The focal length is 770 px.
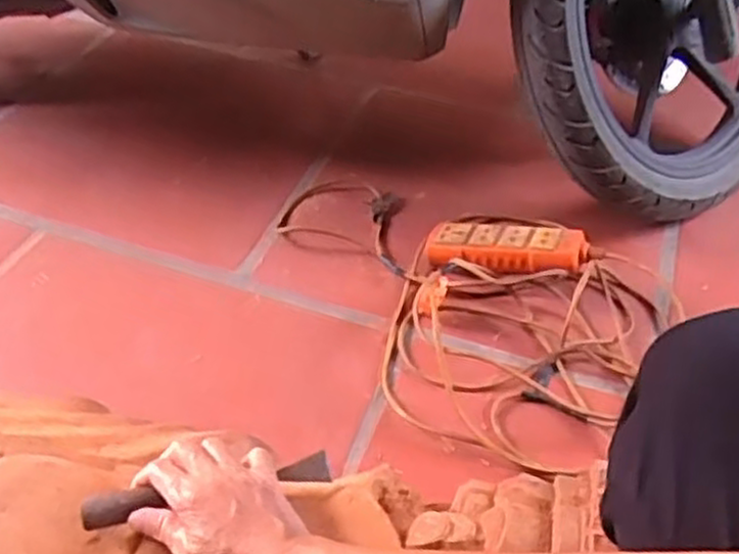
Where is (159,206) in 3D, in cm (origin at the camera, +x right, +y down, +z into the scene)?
(-29.0, -9.7, 107.5)

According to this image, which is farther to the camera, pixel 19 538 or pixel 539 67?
pixel 539 67

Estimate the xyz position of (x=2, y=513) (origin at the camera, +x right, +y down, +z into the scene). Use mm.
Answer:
(-259, 167, 550)

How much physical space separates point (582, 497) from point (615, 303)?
0.467 metres

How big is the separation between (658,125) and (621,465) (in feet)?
3.101

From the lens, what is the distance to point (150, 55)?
129.3cm

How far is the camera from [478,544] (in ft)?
1.728

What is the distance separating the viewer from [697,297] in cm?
93.6

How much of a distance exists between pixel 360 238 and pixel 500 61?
2.361 ft

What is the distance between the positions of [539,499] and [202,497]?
0.799 feet

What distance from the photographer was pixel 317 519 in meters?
0.562

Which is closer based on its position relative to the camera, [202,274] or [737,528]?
[737,528]

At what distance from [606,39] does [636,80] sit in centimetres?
8.7

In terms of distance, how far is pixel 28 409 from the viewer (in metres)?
0.644

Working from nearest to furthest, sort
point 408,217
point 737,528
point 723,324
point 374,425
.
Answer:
point 737,528 → point 723,324 → point 374,425 → point 408,217

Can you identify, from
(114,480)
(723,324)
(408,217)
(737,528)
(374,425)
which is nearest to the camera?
(737,528)

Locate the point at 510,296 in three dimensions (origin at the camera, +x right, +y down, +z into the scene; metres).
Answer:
(0.175, 0.025, 0.953)

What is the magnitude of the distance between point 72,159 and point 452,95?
61.1 cm

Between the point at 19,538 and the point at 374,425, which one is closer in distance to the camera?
the point at 19,538

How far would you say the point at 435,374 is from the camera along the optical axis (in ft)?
2.863

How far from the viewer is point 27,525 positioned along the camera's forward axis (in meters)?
0.548

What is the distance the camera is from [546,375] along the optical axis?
0.886m

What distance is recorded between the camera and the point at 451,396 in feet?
2.800
